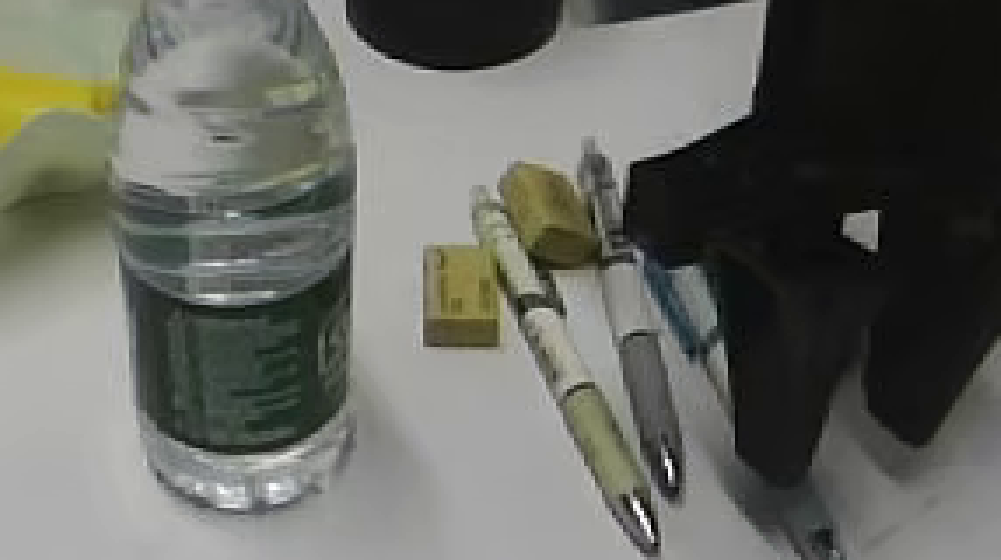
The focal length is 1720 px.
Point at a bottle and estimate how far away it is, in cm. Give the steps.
Location: (236, 152)
Endpoints: (113, 176), (351, 176)
Size in the image = 351 − 113 = 238 px
True size ≈ 5.4 cm
Depth = focal length × true size ÷ size in the image = 1720 × 5.4 ÷ 238 = 39.0 cm
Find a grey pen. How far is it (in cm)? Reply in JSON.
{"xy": [663, 397], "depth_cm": 47.1}
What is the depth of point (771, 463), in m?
0.42
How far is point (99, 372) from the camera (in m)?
0.49
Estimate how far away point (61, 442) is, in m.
0.47
